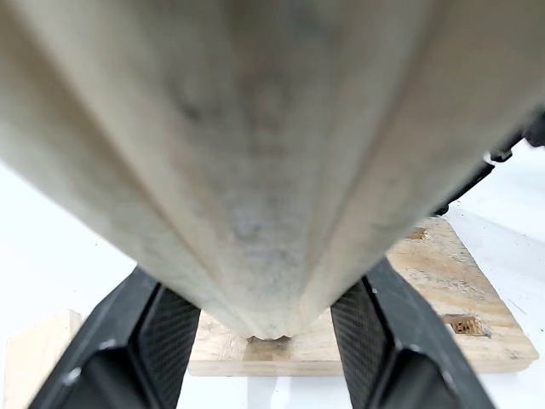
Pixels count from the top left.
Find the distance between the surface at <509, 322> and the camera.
13.3 cm

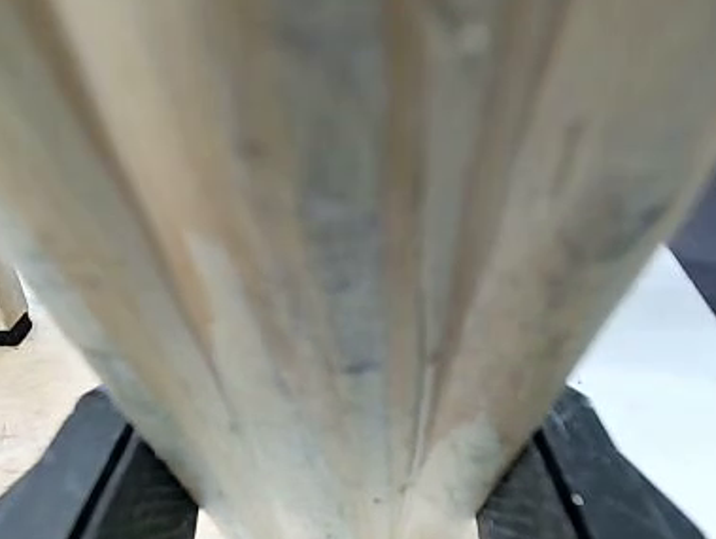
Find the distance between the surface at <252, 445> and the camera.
6.1 cm

